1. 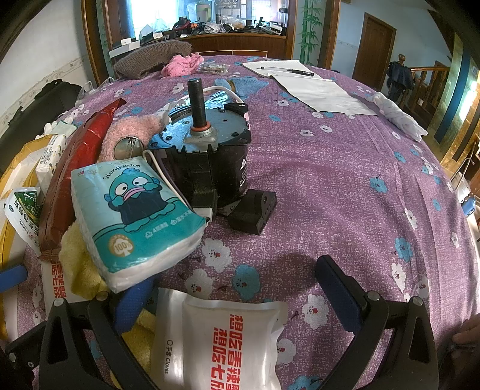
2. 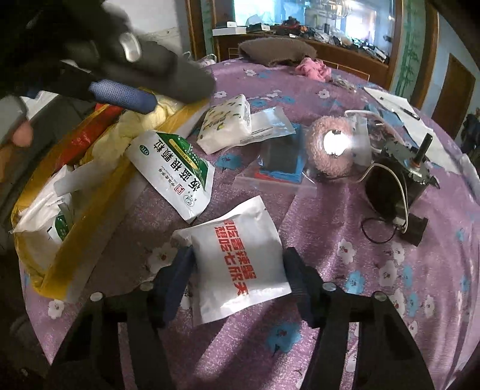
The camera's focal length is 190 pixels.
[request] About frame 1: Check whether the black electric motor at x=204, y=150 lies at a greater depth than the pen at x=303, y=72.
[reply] no
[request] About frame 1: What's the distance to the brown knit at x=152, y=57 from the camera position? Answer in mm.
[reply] 358mm
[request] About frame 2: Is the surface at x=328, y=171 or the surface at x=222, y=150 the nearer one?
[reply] the surface at x=328, y=171
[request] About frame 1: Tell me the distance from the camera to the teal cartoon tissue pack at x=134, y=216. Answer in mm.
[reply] 69mm
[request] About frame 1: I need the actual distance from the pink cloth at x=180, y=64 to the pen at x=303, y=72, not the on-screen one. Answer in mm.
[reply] 308mm
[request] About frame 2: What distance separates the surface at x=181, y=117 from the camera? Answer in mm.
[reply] 174mm
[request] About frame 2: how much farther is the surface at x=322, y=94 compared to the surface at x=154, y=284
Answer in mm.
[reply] 204mm
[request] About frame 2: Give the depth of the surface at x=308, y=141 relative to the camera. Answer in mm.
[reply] 138mm
